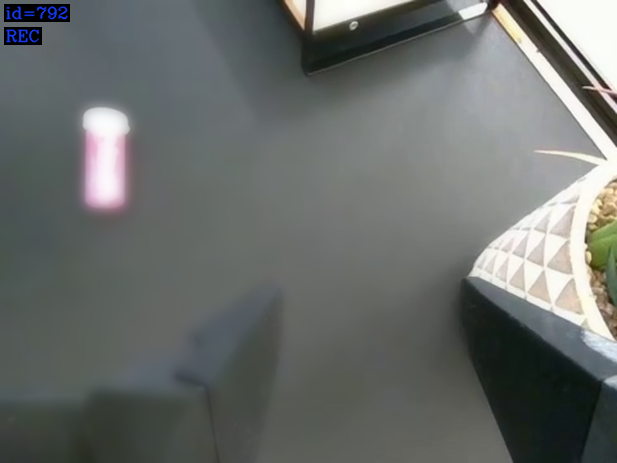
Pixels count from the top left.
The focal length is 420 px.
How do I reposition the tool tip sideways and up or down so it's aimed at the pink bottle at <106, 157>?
Left by 165 millimetres; up by 5 millimetres
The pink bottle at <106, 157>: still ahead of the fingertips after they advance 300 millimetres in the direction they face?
No
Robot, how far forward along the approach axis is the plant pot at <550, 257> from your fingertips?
74 millimetres
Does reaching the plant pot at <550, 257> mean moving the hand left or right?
Right
